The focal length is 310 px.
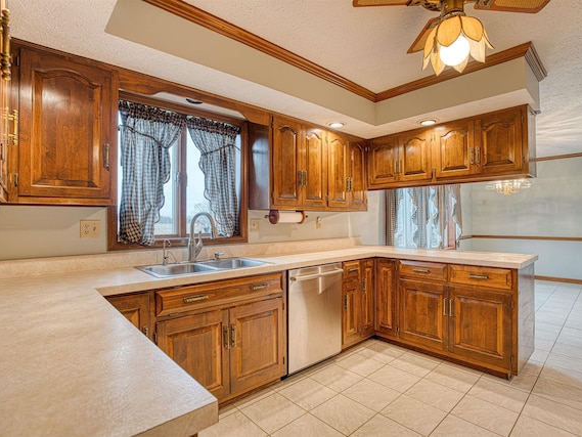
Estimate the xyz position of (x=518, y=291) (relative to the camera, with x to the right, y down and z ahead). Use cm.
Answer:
(173, 55, 238)

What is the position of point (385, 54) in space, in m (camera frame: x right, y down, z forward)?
(0.71, -1.24, 2.38)

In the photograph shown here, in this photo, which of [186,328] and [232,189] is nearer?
[186,328]

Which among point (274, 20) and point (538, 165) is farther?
point (538, 165)

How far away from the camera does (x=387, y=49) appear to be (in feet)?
7.56

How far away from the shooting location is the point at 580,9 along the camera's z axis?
1836 mm

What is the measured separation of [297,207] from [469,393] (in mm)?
1948

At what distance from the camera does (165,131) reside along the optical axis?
2.46 metres

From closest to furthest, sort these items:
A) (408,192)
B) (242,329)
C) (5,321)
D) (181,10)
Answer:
(5,321) → (181,10) → (242,329) → (408,192)

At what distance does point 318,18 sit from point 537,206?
243 inches

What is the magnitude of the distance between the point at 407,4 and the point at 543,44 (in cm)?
135

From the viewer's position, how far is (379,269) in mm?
3148

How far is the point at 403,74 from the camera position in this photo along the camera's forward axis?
2.69 metres

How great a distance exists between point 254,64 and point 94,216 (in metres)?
1.50

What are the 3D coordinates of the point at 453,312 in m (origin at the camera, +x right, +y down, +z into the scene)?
(1.39, 0.81, 2.68)

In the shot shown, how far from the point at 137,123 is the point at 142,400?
2185mm

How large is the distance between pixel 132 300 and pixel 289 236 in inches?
70.4

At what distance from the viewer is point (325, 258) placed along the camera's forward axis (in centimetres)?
273

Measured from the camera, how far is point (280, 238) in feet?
10.4

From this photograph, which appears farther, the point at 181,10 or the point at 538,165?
the point at 538,165

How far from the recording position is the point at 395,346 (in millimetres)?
3085

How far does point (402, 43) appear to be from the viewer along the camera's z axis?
7.32 feet

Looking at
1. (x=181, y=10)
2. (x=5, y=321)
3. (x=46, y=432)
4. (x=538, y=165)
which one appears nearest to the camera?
(x=46, y=432)
